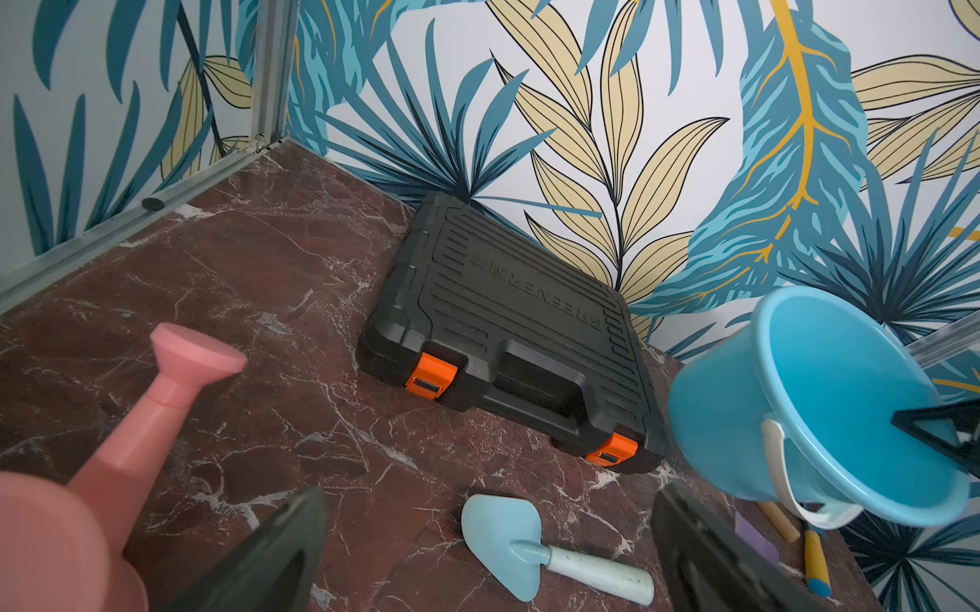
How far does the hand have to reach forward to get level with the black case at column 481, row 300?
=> 28.1 cm
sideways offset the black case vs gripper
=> 0.8 cm to the left
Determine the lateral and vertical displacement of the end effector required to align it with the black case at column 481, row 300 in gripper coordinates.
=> 0.8 cm to the left, then 8.1 cm down
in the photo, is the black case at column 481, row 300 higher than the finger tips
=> yes
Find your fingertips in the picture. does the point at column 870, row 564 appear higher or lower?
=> lower
